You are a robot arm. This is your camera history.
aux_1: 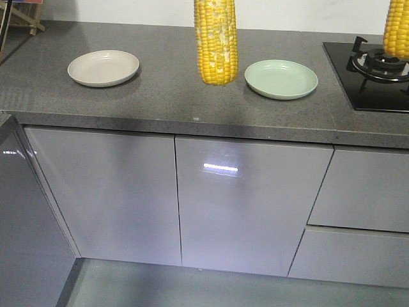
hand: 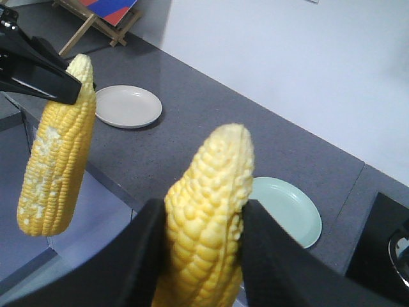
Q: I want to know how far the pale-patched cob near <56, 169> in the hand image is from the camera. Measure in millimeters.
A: 293 millimetres
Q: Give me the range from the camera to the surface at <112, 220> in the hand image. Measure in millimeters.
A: 816 millimetres
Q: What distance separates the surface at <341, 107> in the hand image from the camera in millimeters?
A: 933 millimetres
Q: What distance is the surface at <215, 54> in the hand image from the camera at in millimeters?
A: 1106 millimetres
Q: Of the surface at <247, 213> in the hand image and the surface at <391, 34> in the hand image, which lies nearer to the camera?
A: The surface at <247, 213> in the hand image
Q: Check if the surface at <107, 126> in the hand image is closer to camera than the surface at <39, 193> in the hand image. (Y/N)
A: N
